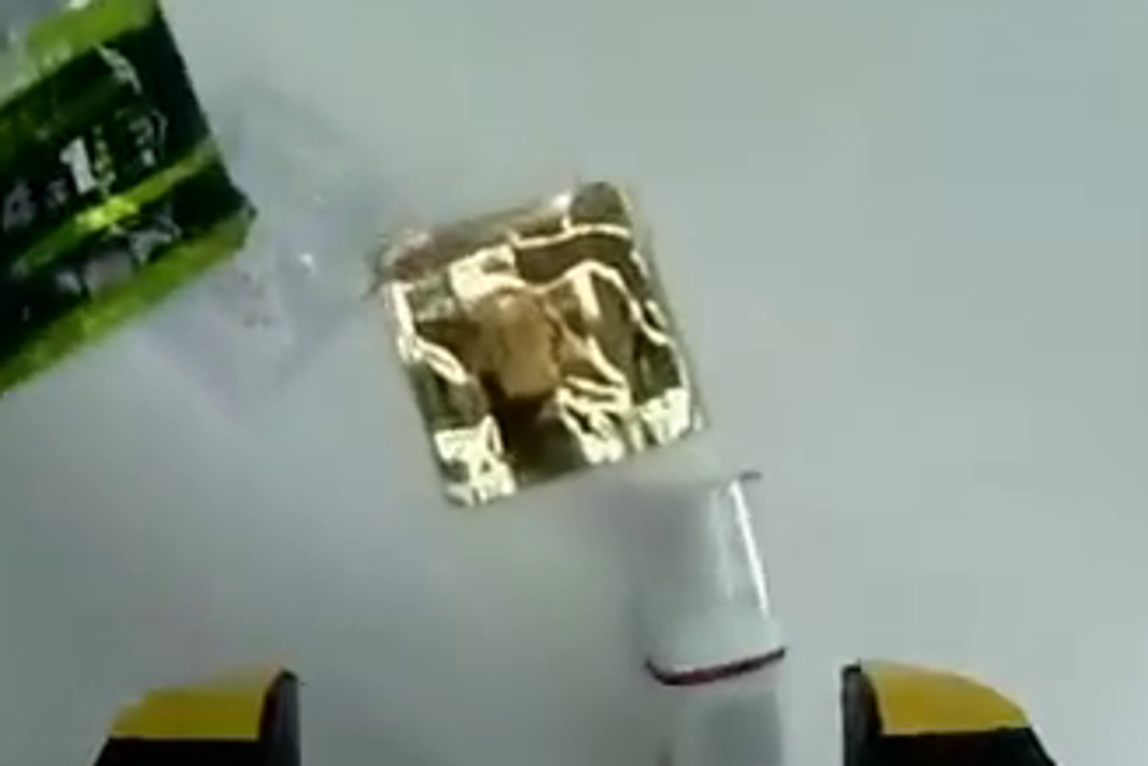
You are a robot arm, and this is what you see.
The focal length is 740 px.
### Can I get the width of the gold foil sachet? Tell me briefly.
A gripper closing on the gold foil sachet needs an opening of about 62 mm.

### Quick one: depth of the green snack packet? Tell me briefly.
The distance between the lens and the green snack packet is 161 mm.

